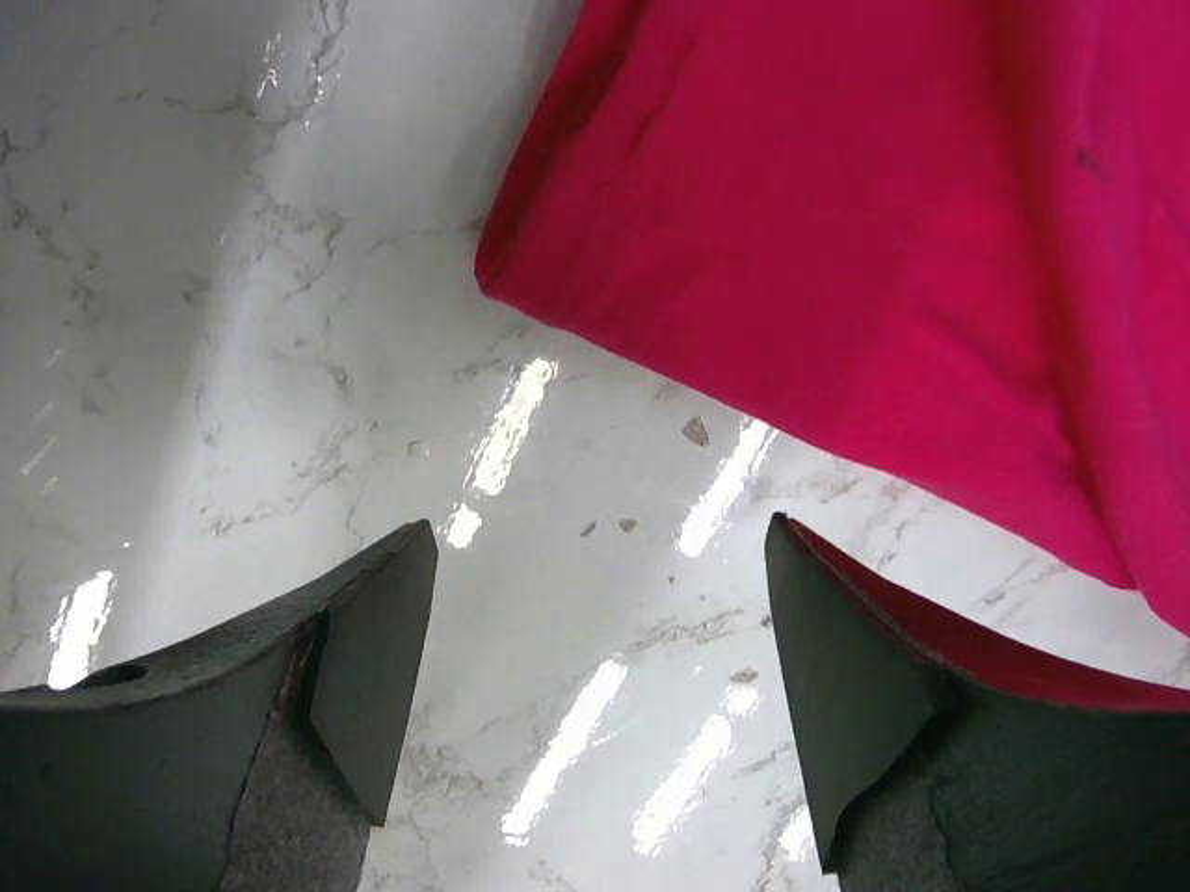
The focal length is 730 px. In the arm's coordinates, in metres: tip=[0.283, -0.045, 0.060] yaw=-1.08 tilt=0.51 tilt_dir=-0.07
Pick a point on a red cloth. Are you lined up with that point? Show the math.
Red cloth: pixel (885, 223)
Where the gripper would land: (547, 444)
Offset right in the picture ≈ 0.088 m
Offset up in the picture ≈ 0.053 m
Picture right, in the arm's axes = (cos(yaw), sin(yaw)) = (cos(-1.08), sin(-1.08)) = (0.471, -0.882)
Picture up, in the arm's axes = (-sin(yaw), cos(yaw)) = (0.882, 0.471)
Move = offset right × picture right + offset up × picture up = 0.088 × (0.471, -0.882) + 0.053 × (0.882, 0.471) = (0.088, -0.053) m
Target = tip + move = (0.283, -0.045) + (0.088, -0.053) = (0.371, -0.098) m
Length of the move = √(0.088² + (-0.053)²) = 0.103 m
Lined up (within 0.02 m)? 0.103 ≥ 0.02, so no
